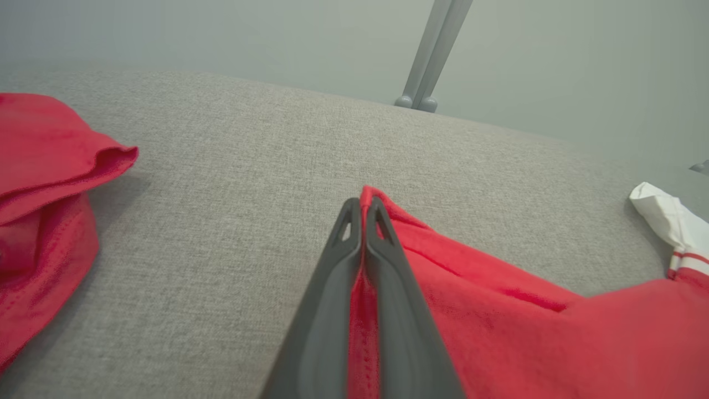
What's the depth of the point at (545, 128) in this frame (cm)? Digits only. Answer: 70.0
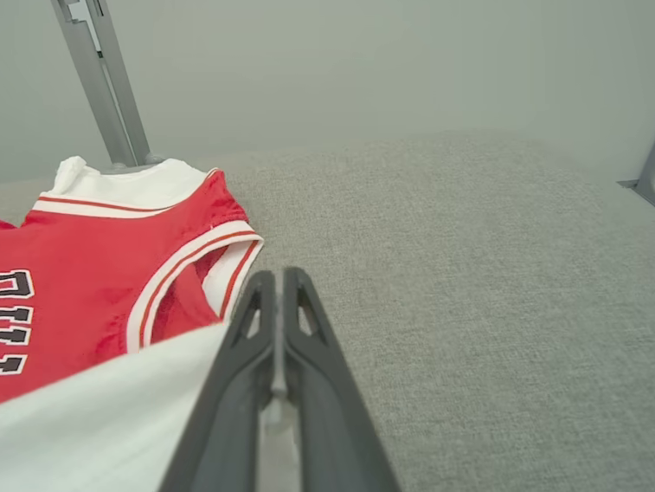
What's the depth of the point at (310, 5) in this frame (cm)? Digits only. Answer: 64.8
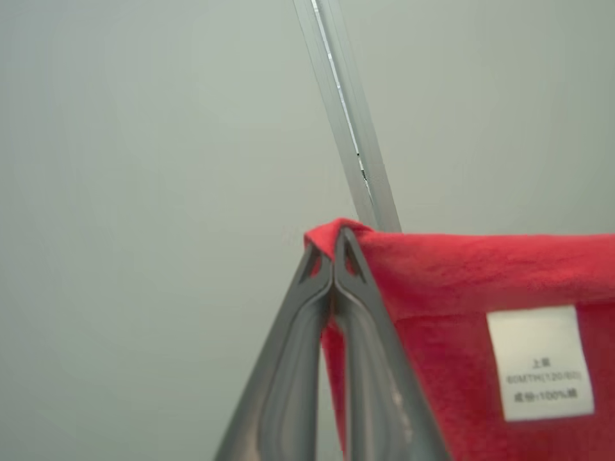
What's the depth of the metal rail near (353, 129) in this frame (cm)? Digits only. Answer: 54.5
